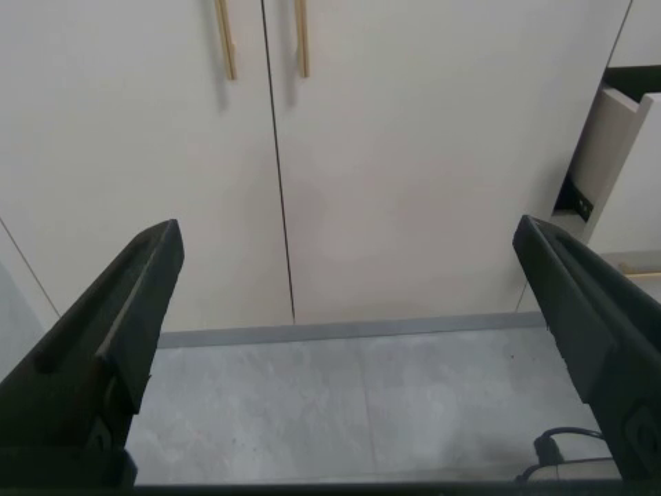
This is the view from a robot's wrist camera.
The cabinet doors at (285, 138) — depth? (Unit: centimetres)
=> 57.9
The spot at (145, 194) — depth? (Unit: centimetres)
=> 61.0
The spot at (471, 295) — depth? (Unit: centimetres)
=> 79.9
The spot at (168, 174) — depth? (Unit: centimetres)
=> 59.4
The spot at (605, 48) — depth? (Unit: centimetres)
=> 53.4
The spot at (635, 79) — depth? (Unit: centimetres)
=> 57.2
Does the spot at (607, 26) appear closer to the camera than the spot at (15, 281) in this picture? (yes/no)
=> Yes.
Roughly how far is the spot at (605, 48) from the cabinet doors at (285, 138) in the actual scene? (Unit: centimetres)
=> 39.4
